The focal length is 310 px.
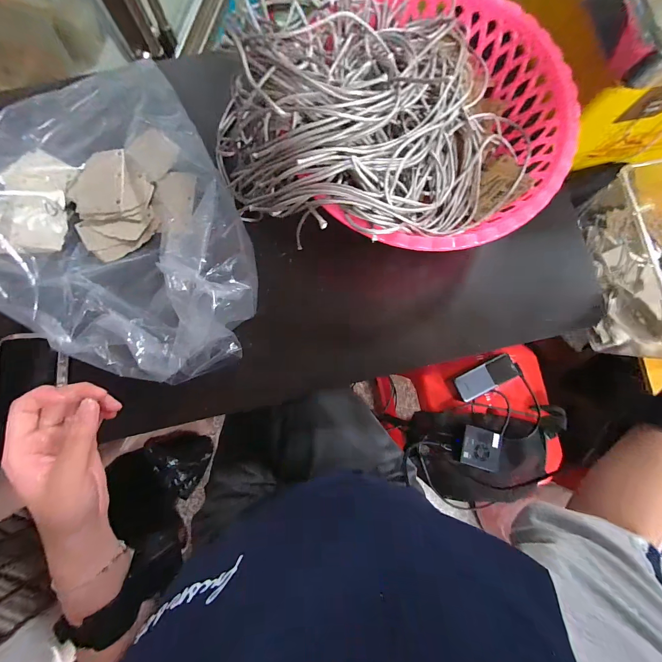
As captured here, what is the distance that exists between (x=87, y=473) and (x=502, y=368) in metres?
0.665

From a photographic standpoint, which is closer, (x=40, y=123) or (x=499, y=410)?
(x=40, y=123)

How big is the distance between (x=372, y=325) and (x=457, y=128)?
24.7 cm

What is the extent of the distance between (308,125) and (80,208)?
1.018 feet

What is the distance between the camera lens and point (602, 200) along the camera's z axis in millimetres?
585

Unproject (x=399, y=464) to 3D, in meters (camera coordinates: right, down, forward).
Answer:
(0.117, 0.229, 0.522)

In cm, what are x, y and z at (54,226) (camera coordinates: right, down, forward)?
(-34.1, -12.8, 37.7)

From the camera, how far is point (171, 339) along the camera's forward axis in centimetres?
36.8

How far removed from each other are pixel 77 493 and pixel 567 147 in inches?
21.91

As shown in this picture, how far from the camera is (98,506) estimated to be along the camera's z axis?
273 millimetres

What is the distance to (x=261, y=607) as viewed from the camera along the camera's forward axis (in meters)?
0.270

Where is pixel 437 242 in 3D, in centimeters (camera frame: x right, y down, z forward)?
(10.5, -8.7, 30.1)

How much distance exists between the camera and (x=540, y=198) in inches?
12.09

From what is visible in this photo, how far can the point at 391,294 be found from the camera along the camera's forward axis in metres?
0.420

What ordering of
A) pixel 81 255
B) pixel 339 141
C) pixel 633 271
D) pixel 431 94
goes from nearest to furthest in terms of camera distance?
pixel 339 141
pixel 431 94
pixel 81 255
pixel 633 271

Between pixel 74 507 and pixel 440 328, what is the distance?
415mm

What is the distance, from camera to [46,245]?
1.230 ft

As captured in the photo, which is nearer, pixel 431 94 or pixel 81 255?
pixel 431 94

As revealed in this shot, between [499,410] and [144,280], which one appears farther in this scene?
[499,410]

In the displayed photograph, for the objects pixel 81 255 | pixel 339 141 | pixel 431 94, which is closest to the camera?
pixel 339 141

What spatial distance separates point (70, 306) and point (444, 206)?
456mm

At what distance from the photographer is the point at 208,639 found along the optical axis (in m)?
0.248

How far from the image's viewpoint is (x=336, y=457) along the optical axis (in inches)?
18.47
